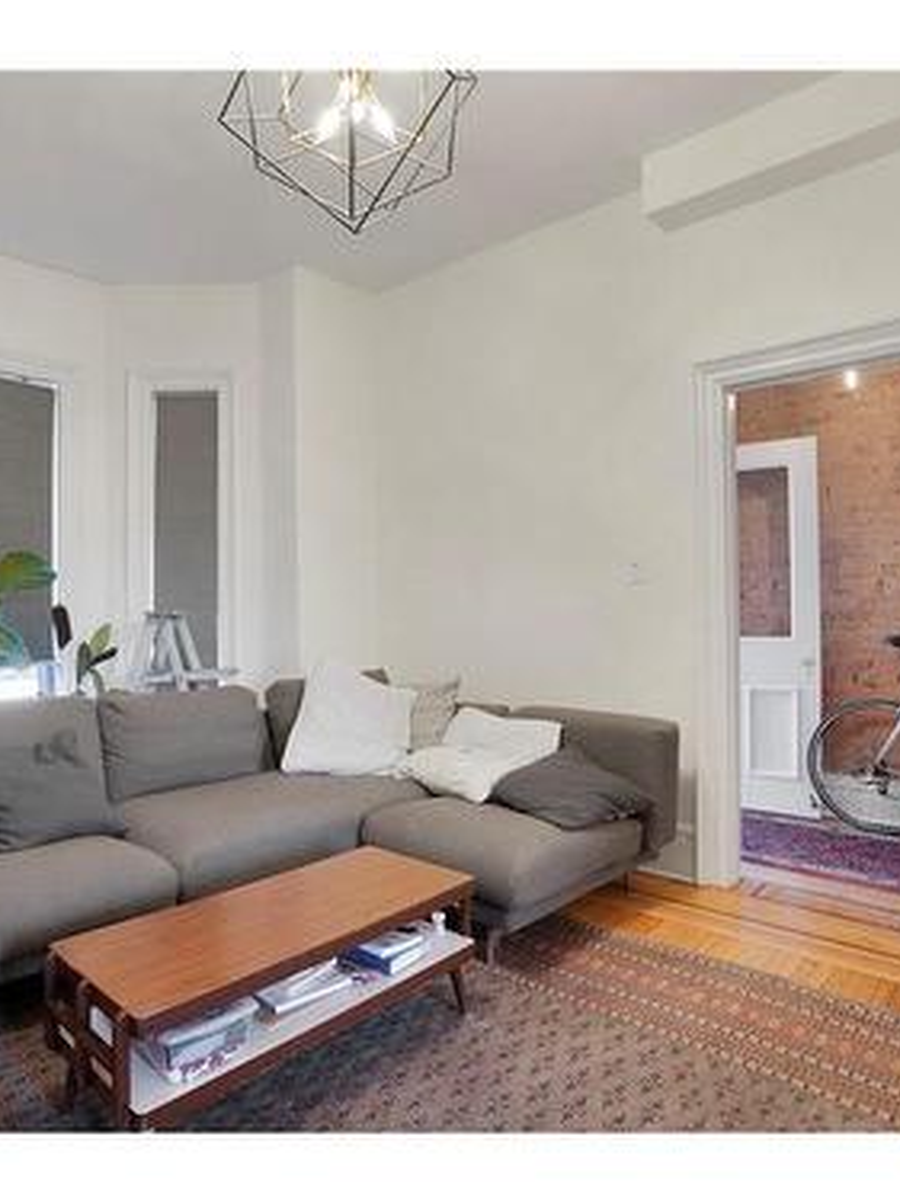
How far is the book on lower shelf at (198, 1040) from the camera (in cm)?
161.8
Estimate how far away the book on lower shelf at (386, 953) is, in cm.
201.7
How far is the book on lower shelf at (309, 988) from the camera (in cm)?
184.6
